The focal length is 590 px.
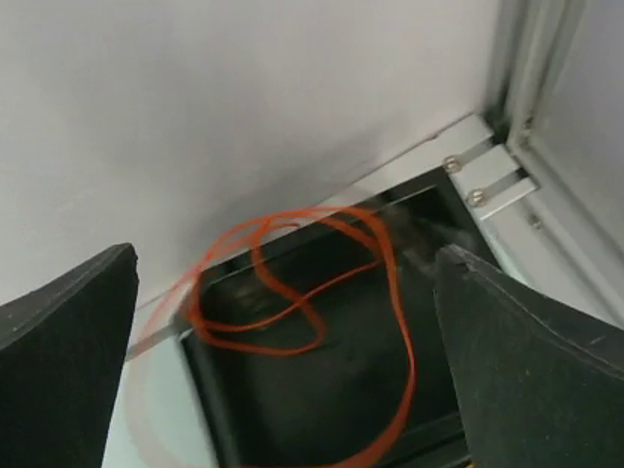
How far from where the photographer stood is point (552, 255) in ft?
1.231

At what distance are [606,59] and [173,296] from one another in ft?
0.959

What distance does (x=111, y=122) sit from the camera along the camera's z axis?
235mm

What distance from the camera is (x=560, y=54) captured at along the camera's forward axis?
32.9 cm

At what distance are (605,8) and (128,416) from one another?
0.351 meters

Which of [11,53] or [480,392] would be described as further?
[11,53]

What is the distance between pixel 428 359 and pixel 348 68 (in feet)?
0.566

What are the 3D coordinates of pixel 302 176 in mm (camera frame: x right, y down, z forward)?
(-6, -36, 363)

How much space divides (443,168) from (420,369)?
120 mm

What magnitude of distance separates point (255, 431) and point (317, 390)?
42 millimetres

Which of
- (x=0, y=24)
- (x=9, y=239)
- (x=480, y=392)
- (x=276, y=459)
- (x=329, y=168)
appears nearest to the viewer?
(x=480, y=392)

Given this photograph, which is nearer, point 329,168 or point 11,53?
point 11,53

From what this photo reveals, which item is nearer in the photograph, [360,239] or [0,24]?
[0,24]

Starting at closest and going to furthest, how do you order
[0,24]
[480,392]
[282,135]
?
[480,392] < [0,24] < [282,135]

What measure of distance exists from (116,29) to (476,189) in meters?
0.271

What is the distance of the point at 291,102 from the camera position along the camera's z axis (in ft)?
0.949

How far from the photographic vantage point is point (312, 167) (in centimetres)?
36.0

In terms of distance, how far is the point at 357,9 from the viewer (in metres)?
0.255

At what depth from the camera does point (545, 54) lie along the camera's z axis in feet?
1.081

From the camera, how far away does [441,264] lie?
0.148 m

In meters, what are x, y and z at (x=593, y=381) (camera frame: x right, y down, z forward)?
(0.035, 0.018, 0.076)

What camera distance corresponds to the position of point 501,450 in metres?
0.108

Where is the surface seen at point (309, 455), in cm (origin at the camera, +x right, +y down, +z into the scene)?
(-0.2, 12.4, 34.0)
